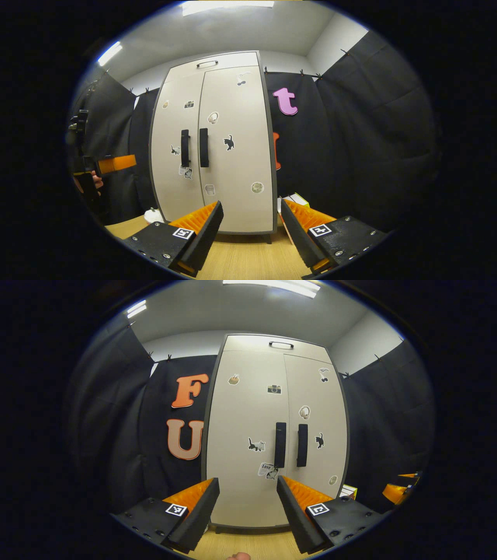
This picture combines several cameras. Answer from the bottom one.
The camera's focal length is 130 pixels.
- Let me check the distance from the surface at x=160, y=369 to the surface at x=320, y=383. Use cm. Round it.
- 125 cm
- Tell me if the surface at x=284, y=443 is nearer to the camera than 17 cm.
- no
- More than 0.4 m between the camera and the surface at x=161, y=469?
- yes
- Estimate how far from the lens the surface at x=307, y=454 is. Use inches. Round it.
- 13 in
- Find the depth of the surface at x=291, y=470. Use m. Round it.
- 0.34 m
